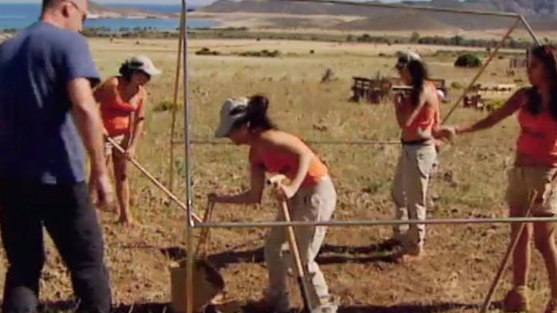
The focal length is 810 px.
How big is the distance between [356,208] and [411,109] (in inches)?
80.9

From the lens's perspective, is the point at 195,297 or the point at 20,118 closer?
the point at 20,118

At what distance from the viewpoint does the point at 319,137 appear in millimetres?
12559

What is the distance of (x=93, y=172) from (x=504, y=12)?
3.23m

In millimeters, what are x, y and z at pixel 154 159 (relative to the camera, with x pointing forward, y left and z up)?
(9939, 1514, -40)

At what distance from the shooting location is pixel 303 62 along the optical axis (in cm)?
4288

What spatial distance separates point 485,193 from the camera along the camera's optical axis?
27.8 feet

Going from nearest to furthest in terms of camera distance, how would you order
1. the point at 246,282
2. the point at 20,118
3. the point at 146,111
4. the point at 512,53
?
the point at 20,118
the point at 246,282
the point at 146,111
the point at 512,53

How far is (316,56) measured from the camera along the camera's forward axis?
5209 cm

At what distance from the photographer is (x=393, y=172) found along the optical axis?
958 centimetres

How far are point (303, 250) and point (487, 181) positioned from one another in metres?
5.02

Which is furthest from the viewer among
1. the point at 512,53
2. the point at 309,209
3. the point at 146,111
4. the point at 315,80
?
the point at 512,53

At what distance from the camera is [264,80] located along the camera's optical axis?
990 inches

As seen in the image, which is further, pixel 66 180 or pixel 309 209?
pixel 309 209

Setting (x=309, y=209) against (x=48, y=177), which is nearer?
(x=48, y=177)

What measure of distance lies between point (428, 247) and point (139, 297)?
8.28ft

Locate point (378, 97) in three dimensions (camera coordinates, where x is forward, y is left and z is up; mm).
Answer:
(18270, -2251, 1334)

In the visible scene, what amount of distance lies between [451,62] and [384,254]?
42161 mm

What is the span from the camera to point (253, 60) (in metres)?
43.3

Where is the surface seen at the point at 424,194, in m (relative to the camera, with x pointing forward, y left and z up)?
(6.15, -1.11, -0.29)

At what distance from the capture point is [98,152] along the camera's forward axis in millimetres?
3695

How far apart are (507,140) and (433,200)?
4.72 m

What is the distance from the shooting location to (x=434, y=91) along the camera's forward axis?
6.18 metres
